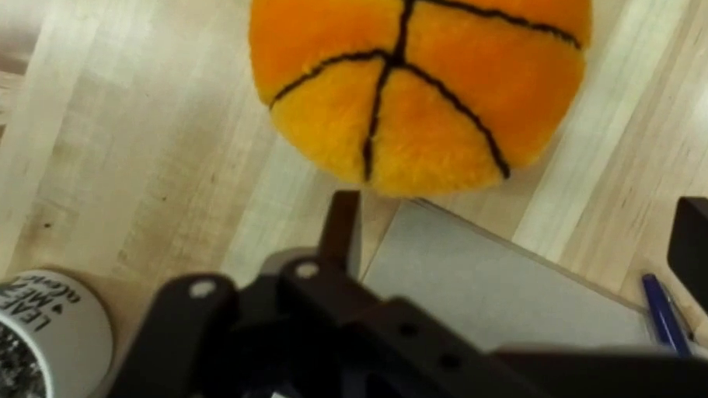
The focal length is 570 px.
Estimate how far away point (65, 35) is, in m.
0.291
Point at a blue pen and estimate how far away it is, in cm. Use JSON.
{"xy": [664, 315], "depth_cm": 27.6}
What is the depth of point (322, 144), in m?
0.189
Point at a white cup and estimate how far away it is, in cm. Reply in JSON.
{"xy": [67, 319], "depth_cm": 27.3}
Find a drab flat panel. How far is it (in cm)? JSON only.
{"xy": [491, 292], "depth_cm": 28.9}
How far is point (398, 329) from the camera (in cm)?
8.9
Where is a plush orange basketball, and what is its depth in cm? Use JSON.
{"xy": [420, 35], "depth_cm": 18.2}
